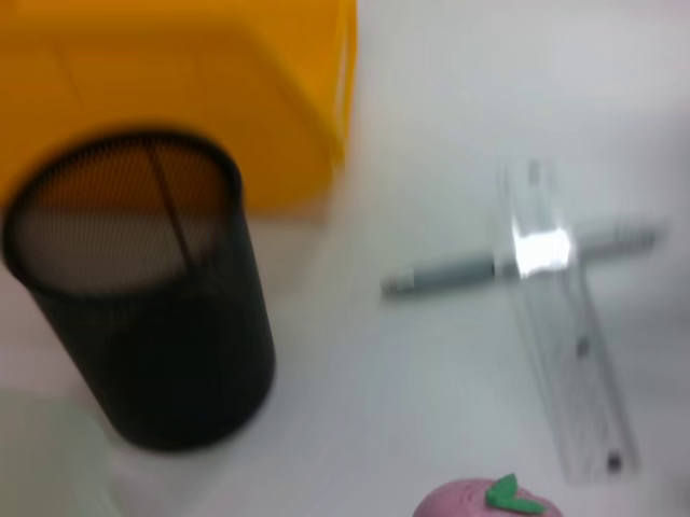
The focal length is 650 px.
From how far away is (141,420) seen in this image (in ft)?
0.84

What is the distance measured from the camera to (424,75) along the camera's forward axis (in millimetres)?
439

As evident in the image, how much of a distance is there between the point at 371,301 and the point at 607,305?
11.2 cm

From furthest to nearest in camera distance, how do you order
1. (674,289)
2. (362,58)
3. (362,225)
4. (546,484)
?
(362,58), (362,225), (674,289), (546,484)

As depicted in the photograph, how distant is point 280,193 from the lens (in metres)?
0.35

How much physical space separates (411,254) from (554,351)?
8.6 cm

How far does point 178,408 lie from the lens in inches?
9.95

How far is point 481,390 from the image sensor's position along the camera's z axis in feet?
0.95

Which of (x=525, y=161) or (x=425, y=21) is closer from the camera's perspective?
(x=525, y=161)

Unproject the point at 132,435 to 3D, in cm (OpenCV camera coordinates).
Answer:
(-8.4, 7.1, 27.0)

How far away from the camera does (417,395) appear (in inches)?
11.36

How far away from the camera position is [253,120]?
12.11 inches

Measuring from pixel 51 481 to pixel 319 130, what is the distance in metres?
0.18

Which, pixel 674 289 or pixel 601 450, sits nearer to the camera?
pixel 601 450

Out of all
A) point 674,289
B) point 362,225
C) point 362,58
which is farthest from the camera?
point 362,58

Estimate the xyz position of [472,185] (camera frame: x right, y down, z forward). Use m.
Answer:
(0.076, -0.043, 0.371)

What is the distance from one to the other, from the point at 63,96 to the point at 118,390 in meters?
0.15

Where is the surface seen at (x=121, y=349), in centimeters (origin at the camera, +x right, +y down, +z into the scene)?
(-7.3, 3.0, 22.3)

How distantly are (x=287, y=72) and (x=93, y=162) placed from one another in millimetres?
89

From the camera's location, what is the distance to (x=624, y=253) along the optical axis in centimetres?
33.3

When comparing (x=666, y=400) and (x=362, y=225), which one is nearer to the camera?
(x=666, y=400)

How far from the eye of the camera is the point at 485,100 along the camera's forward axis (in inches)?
16.49
